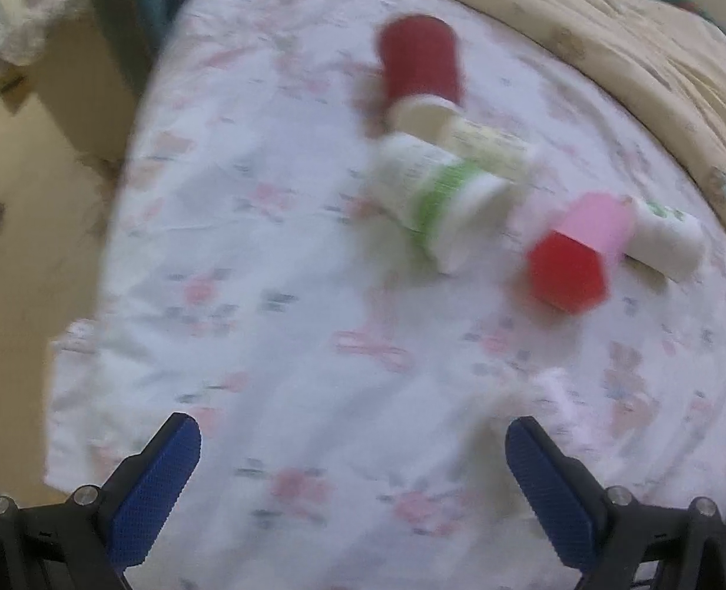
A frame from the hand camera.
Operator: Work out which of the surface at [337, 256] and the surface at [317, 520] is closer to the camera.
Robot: surface at [317, 520]
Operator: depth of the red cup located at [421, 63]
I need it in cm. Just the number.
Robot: 26.4
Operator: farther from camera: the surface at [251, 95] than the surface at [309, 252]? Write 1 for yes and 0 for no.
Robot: 1
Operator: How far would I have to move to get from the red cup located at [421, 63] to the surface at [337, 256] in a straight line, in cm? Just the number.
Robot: 18.7
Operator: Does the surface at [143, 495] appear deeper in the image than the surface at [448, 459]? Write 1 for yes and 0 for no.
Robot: 0
